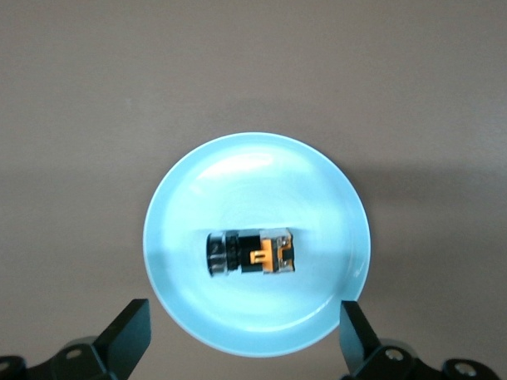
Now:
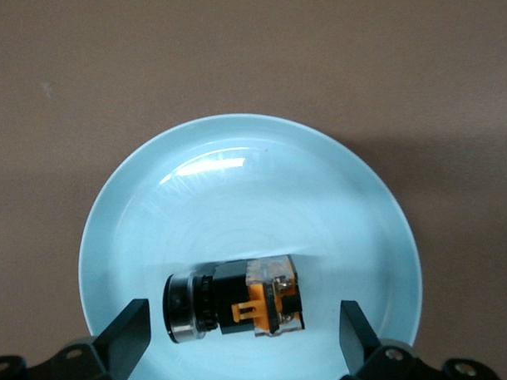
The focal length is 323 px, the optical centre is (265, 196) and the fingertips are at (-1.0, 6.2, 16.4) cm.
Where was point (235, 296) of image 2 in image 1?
[253, 247]
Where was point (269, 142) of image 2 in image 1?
[280, 152]
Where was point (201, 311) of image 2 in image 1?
[230, 256]
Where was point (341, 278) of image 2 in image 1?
[320, 248]
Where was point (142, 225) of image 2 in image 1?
[188, 201]
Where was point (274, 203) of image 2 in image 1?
[280, 193]
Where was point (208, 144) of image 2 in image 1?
[239, 150]
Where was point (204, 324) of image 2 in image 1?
[231, 264]
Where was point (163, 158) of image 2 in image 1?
[208, 157]
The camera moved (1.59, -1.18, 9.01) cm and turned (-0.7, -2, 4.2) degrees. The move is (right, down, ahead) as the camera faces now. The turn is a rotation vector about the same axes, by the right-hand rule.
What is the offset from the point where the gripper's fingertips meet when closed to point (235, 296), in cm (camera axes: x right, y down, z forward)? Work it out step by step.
Match in image 1: (253, 247)
Lens distortion: small
Corrected for the turn = (253, 247) rotated by (0.7, 2, -4.2) degrees = (268, 243)
Shift in y = 243 - 296 = -53 px
Pixels from centre = 243 - 196 = 47 px
Depth = (focal length * move down - pixels from centre * move ahead) / shift = (323 * (-1.18) - 47 * 9.01) / (-53) = (-381.14 - 423.47) / (-53) = -804.61 / (-53) = 15.2 cm
Right of the camera = (x - centre x) * depth / focal length = (235 - 265) * 15.2 / 323 = -1.4 cm
Down from the camera = (y - centre y) * depth / focal length = (296 - 196) * 15.2 / 323 = 4.7 cm
From the fingertips = (right, down, depth) - fingertips = (-1.4, 4.7, 15.2) - (-1.0, 6.2, 16.4) = (-0.4, -1.5, -1.2) cm
Between the fingers? maybe
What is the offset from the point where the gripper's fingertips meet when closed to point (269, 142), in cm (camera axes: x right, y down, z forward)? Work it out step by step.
Match in image 1: (280, 152)
Lens distortion: small
Corrected for the turn = (280, 152) rotated by (0.7, 2, -4.2) degrees = (288, 146)
Shift in x = 288 - 269 = 19 px
Pixels from centre = 288 - 265 = 23 px
Depth = (focal length * move right - pixels from centre * move ahead) / shift = (323 * 1.59 - 23 * 9.01) / 19 = (513.57 - 207.23) / 19 = 306.34 / 19 = 16.1 cm
Right of the camera = (x - centre x) * depth / focal length = (269 - 265) * 16.1 / 323 = 0.2 cm
Down from the camera = (y - centre y) * depth / focal length = (142 - 196) * 16.1 / 323 = -2.7 cm
From the fingertips = (right, down, depth) - fingertips = (0.2, -2.7, 16.1) - (-1.0, 6.2, 16.4) = (1.2, -8.9, -0.3) cm
Between the fingers? no
